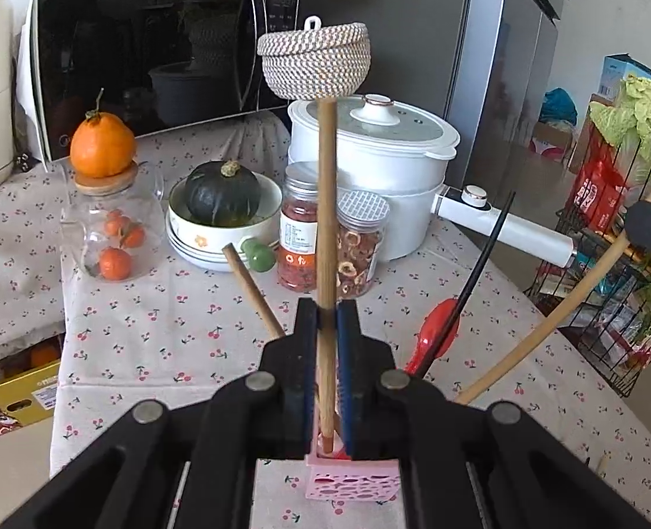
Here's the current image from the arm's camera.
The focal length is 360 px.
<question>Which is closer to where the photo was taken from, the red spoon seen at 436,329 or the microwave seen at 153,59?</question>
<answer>red spoon</answer>
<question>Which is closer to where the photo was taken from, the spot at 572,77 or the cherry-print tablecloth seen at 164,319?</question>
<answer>cherry-print tablecloth seen at 164,319</answer>
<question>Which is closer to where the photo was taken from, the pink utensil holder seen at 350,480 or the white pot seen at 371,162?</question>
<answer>pink utensil holder</answer>
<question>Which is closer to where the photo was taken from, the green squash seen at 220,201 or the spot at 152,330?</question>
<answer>spot at 152,330</answer>
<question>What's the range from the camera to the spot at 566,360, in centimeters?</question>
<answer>37.5</answer>
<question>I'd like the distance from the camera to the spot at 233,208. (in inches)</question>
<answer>16.5</answer>
